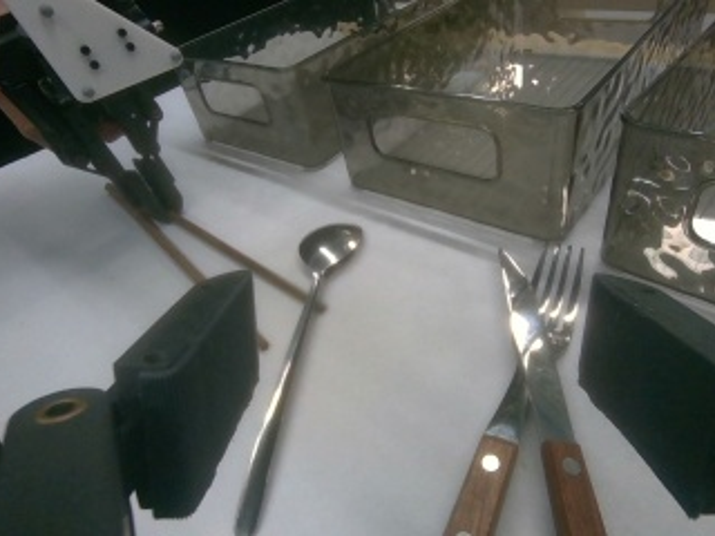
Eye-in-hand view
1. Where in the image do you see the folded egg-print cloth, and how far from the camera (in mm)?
This photo doesn't show any folded egg-print cloth.
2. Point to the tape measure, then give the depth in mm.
I'd need a view that shows the tape measure, and this one doesn't.
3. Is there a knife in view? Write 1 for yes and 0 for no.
1
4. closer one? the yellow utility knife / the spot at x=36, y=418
I don't see the yellow utility knife anywhere in the frame.
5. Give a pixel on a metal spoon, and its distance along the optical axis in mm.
x=316, y=262, 280 mm
